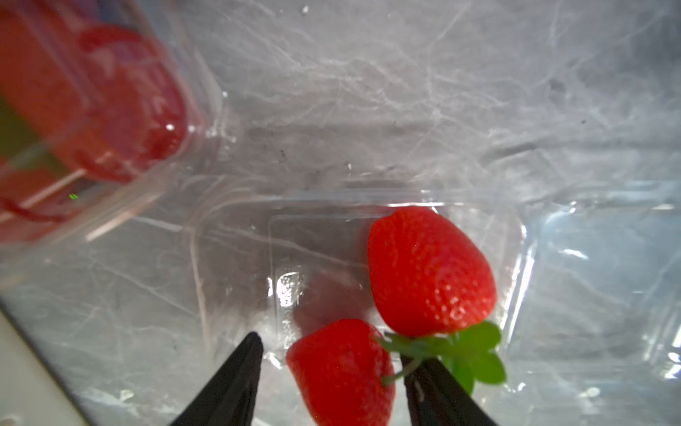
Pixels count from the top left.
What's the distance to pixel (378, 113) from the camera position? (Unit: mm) 91
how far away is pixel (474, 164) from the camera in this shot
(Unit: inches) 3.8
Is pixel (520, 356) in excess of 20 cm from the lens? No.
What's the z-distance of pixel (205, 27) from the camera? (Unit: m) 0.082
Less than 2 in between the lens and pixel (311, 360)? No.
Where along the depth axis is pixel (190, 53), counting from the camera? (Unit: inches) 3.3
